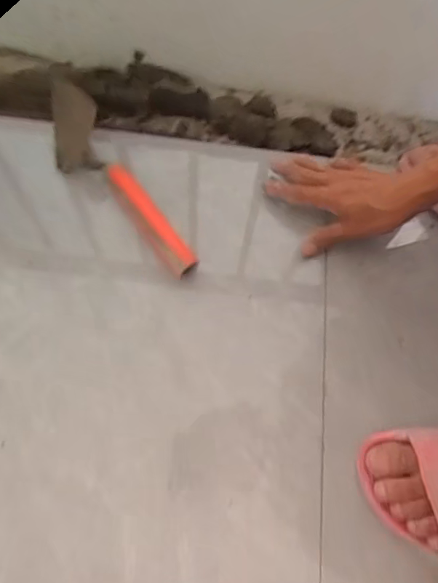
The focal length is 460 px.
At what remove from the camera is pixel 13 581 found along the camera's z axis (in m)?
0.38

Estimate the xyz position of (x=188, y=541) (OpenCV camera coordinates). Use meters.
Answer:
(-0.027, 0.220, 0.401)

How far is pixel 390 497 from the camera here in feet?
1.32

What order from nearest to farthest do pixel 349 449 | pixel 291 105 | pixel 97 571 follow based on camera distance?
pixel 97 571, pixel 349 449, pixel 291 105

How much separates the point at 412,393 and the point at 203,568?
0.26 meters

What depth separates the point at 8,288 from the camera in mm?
496

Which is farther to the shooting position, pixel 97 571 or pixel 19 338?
pixel 19 338

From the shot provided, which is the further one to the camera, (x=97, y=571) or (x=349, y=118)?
(x=349, y=118)

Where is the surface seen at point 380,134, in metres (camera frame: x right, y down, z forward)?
(0.243, -0.237, 0.686)

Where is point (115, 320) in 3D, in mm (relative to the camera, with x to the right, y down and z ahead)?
(-108, 31, 473)

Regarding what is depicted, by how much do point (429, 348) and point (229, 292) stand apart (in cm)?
22.0

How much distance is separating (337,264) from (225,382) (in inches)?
7.61

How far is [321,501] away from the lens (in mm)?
413

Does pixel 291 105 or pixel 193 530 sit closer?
pixel 193 530

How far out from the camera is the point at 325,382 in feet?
1.52

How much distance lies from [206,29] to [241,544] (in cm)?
65.5

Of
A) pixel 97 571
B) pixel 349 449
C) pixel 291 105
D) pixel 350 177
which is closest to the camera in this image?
pixel 97 571

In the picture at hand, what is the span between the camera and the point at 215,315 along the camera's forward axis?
1.566 ft

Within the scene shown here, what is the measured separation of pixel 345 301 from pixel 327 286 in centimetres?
2.6

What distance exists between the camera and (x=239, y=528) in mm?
407

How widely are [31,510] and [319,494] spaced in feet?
0.84

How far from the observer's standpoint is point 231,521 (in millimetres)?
409

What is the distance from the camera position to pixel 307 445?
43.4 cm
